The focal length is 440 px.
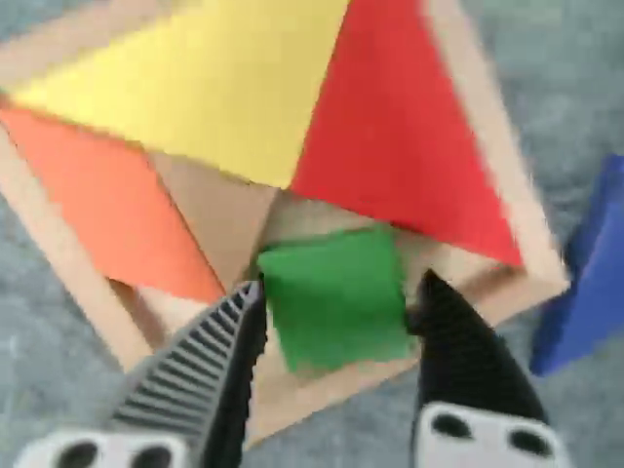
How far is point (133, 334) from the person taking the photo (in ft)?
0.405

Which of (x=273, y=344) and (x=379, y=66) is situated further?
(x=273, y=344)

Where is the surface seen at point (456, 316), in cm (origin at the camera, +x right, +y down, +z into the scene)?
(3.6, 2.1, 10.4)

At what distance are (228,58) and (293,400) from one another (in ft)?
0.318

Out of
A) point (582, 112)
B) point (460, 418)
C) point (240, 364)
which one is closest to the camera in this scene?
point (460, 418)

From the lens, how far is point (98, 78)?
0.103m

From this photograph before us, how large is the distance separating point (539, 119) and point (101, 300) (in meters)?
0.128

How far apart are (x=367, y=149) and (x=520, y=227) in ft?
0.161

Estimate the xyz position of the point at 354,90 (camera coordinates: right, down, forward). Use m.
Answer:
(0.013, -0.034, 0.108)

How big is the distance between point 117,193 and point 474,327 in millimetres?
91

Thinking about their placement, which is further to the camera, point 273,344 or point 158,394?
point 273,344

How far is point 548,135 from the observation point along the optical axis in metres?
0.122

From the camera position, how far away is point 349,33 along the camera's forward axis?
0.104 m

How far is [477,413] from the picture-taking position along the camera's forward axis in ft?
0.244

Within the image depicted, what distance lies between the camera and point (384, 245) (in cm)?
11.8

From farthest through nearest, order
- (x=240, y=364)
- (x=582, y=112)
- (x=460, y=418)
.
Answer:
(x=582, y=112) → (x=240, y=364) → (x=460, y=418)

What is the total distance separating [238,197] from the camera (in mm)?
113

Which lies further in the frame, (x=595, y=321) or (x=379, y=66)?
(x=595, y=321)

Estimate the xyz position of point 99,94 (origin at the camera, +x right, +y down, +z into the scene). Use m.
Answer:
(-0.047, -0.031, 0.104)

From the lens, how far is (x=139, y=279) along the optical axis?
0.120 m

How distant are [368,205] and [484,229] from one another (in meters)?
0.033

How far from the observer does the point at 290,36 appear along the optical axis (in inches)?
4.00

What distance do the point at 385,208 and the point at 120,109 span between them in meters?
0.070
